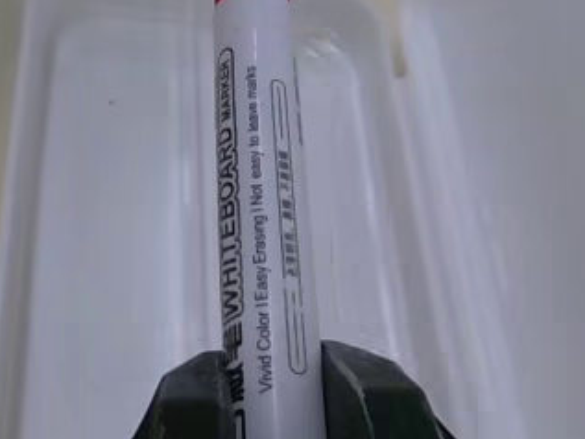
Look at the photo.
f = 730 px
From where this photo was taken, how far away is point (x=41, y=185)?
A. 16.8 cm B. 28.2 cm
A
Depth estimate for point (x=370, y=58), please.
A. 37.0 cm B. 65.1 cm C. 11.9 cm D. 21.0 cm
D
Tell me if point (x=172, y=137) is nearer to the camera than 40 cm.
A. Yes B. No
A
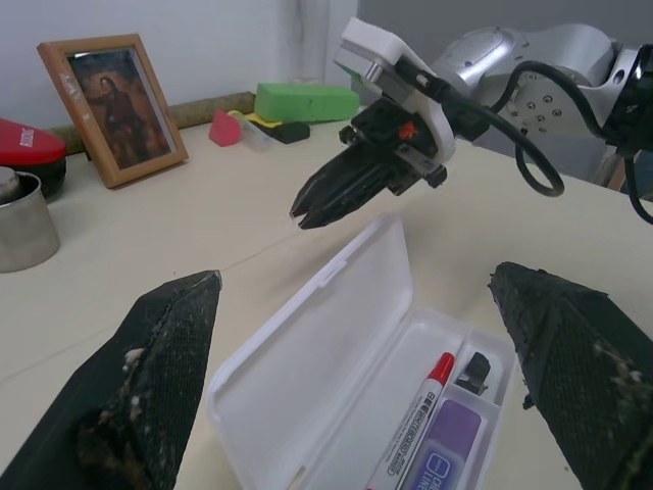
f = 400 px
From where this photo was taken, how far away is point (x=355, y=376)?
A. 44.8 cm B. 29.1 cm
B
Depth estimate for point (x=263, y=255), please.
A. 22.5 cm B. 43.5 cm
B
Tell me if point (x=431, y=400) is nearer to the camera than 20 cm.
A. No B. Yes
A
